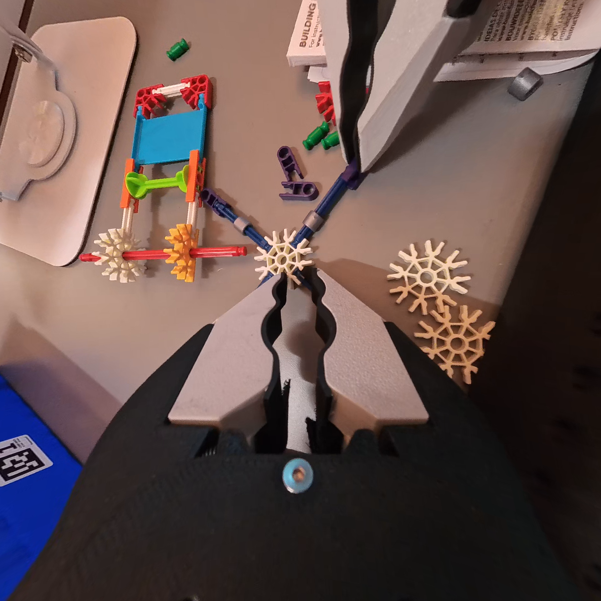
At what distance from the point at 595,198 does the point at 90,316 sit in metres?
0.323

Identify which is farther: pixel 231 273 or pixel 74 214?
pixel 74 214

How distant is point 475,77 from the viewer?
5.19 inches

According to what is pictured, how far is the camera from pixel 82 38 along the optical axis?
23.7 centimetres

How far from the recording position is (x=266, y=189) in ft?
0.553

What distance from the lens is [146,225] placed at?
0.662 feet

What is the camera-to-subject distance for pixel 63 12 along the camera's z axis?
0.255 m

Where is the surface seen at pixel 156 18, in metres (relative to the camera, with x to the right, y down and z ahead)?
(-0.120, -0.236, 0.211)

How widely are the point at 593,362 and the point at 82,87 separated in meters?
0.405

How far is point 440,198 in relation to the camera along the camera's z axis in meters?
0.134

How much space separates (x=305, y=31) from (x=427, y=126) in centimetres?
9.0

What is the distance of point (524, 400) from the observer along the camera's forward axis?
0.103 meters

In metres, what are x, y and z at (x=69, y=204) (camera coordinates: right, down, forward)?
(-0.210, -0.087, 0.229)

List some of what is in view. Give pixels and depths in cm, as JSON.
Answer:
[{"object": "grey counter", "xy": [422, 202], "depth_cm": 13.7}, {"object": "cream snowflake connector", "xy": [283, 259], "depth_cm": 16.0}]

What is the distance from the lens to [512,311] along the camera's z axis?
11.2 centimetres

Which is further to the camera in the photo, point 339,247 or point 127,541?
point 339,247

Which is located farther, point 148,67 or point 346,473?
point 148,67

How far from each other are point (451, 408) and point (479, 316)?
0.080m
